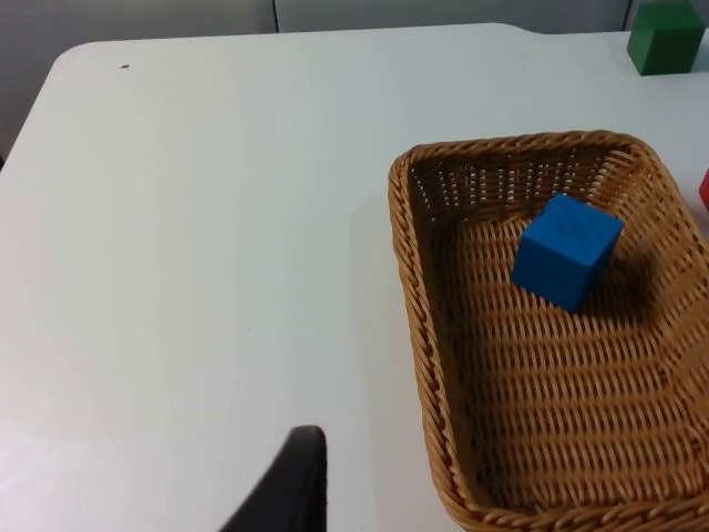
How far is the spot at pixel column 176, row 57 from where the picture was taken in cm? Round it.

around 74 cm

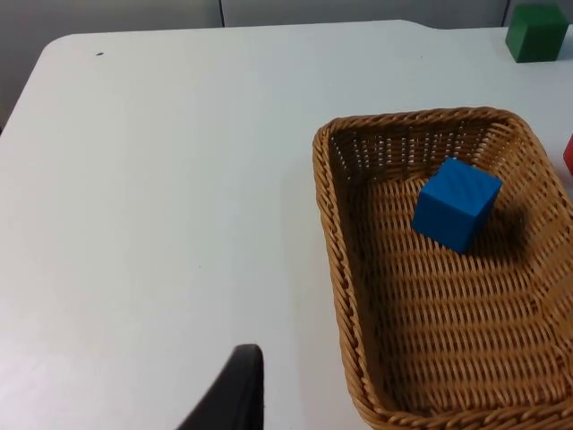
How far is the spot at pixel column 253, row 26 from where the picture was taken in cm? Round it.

around 82 cm

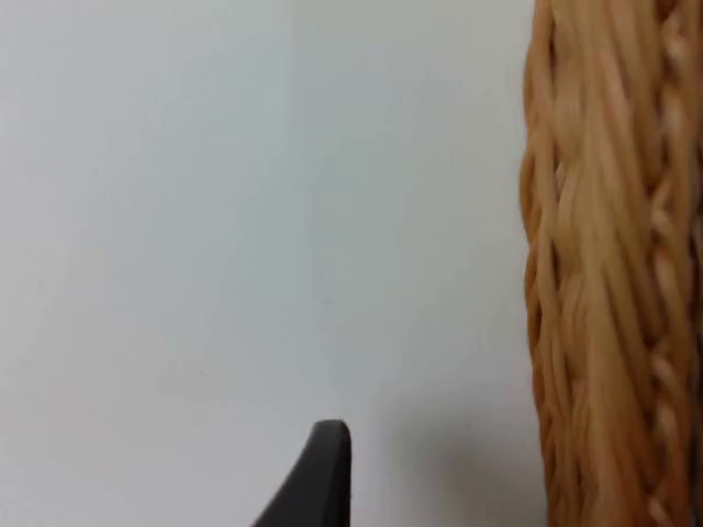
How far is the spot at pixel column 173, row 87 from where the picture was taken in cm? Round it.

around 15 cm

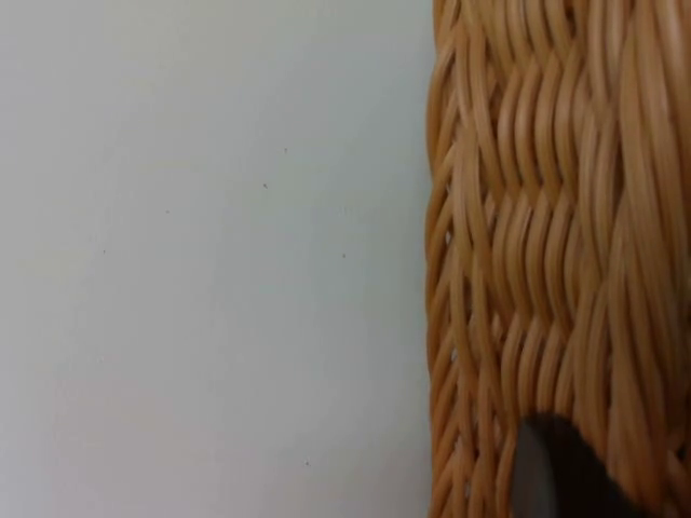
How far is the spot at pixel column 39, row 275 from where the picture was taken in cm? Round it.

around 18 cm

